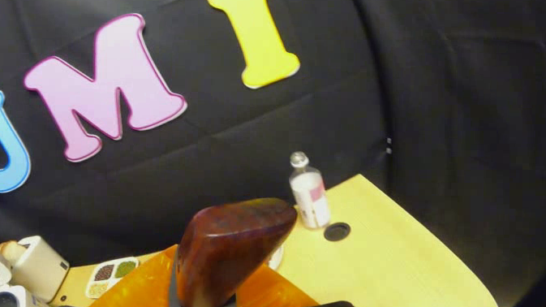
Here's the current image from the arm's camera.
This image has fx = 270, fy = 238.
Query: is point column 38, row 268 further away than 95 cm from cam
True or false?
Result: false
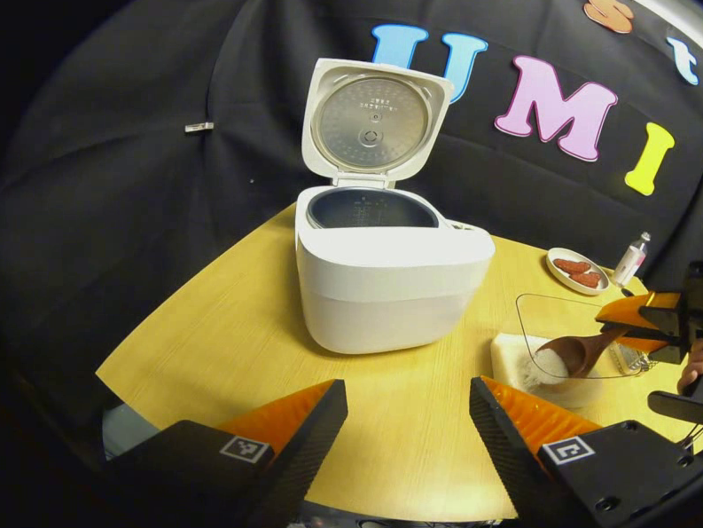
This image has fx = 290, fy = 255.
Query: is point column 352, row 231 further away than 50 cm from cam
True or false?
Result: false
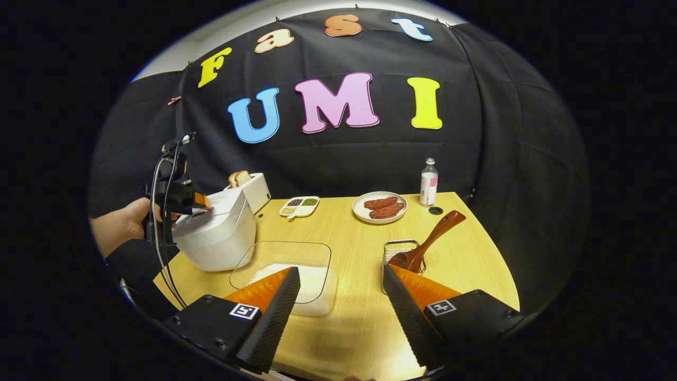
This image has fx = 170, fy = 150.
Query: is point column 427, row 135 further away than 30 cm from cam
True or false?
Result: true
